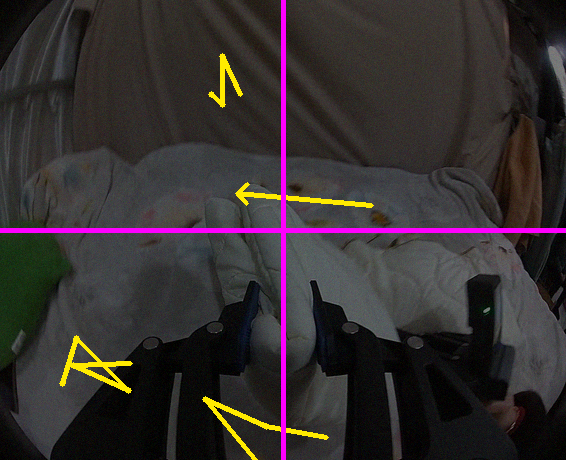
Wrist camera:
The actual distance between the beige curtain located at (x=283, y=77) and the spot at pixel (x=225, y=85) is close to 6.3 in.
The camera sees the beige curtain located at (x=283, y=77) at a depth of 18.6 in.
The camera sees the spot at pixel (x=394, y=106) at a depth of 20.3 in.
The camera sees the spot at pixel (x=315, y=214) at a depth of 19.3 in.
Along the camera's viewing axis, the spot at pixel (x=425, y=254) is 12.3 in out.
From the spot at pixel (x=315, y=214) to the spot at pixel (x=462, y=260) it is 13.1 in.
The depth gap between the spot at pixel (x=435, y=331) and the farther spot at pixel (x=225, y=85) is 10.7 in.
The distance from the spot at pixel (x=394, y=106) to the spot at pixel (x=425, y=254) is 18.7 in.
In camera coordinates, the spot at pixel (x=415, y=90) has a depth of 18.5 in.
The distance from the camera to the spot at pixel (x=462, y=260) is 11.5 in.
